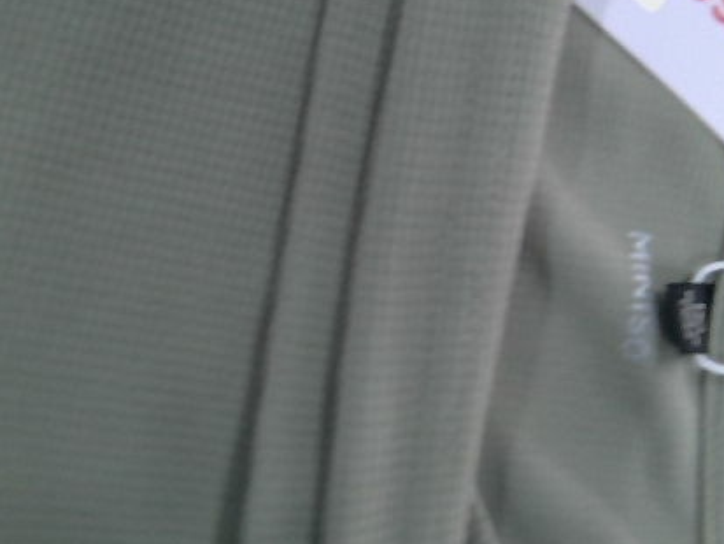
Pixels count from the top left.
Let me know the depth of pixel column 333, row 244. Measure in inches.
Pixel column 333, row 244 sits about 5.8 in away.
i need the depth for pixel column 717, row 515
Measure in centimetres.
The camera is 16.6 cm from pixel column 717, row 515.
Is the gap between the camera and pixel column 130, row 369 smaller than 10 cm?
No.
